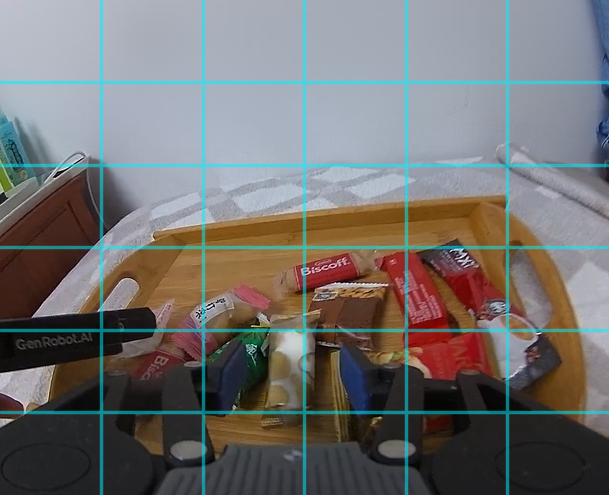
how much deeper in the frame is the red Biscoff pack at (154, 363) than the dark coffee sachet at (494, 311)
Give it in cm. about 4.1 centimeters
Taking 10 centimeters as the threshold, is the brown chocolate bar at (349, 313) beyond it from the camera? yes
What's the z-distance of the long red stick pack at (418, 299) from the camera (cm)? about 22.0 centimeters
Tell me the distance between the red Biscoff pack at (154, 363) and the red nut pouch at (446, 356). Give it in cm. about 19.4 centimeters
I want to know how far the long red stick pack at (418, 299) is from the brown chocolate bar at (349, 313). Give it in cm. about 4.6 centimeters
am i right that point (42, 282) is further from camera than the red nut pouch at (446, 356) yes
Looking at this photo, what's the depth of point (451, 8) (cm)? about 40.6 centimeters
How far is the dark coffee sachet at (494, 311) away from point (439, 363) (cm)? about 6.4 centimeters
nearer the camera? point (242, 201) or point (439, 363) point (439, 363)
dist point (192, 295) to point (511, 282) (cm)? about 26.1 centimeters
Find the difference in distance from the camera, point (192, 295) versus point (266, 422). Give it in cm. about 12.4 centimeters
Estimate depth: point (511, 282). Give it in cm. about 22.5 centimeters
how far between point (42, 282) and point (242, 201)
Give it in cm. about 36.7 centimeters
